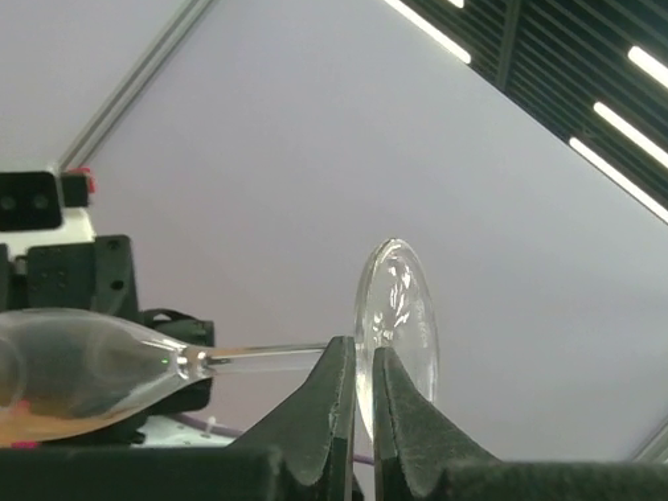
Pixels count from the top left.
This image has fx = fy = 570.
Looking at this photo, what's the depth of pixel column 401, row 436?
Its depth is about 8 cm.
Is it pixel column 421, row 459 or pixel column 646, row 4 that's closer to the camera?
That's pixel column 421, row 459.
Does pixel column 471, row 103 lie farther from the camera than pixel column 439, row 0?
nope
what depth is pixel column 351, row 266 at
The depth is 92 cm.
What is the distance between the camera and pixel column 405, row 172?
Approximately 91 cm.
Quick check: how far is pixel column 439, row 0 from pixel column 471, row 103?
That's roughly 255 cm.
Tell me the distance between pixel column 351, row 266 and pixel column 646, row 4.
Straight line: 194 cm.
